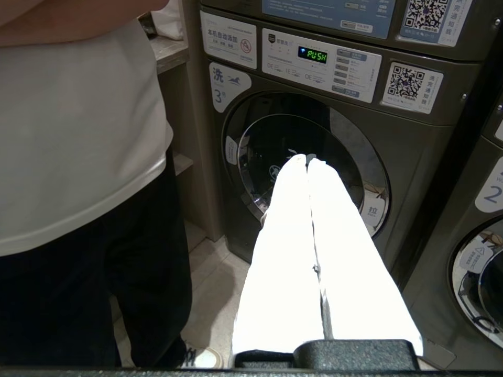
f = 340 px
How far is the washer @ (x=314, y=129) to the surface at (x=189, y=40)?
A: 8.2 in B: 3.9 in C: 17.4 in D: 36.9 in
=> C
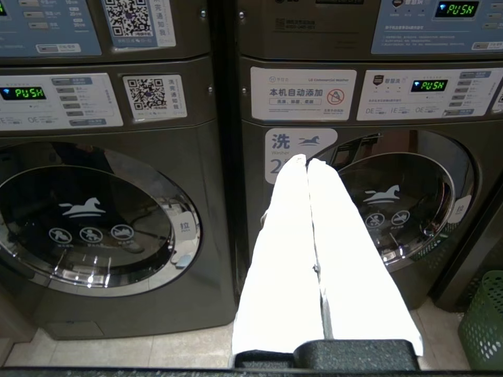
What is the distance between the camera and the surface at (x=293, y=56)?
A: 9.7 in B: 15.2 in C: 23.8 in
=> C
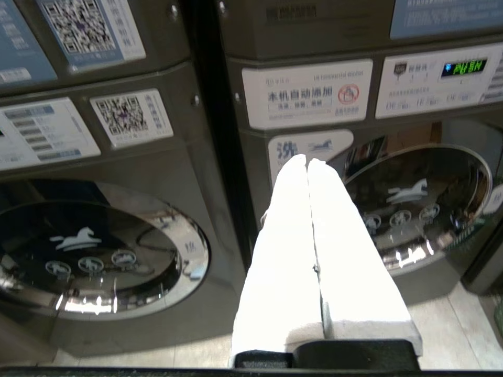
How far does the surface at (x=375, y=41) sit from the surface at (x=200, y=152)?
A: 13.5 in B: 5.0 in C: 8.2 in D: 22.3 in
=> A
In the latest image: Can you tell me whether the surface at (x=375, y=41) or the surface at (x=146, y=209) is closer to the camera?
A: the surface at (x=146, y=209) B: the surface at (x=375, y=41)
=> B
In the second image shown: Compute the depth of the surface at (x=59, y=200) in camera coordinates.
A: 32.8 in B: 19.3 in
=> A
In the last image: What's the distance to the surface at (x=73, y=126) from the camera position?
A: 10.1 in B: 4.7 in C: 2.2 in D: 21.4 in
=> D
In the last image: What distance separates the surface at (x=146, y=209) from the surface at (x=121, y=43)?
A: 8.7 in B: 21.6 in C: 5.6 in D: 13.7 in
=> D
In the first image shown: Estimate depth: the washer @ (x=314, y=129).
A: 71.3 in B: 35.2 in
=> B
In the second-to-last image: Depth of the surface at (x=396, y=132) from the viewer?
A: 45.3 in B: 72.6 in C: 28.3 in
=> C
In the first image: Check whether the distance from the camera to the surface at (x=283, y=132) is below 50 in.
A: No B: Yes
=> B
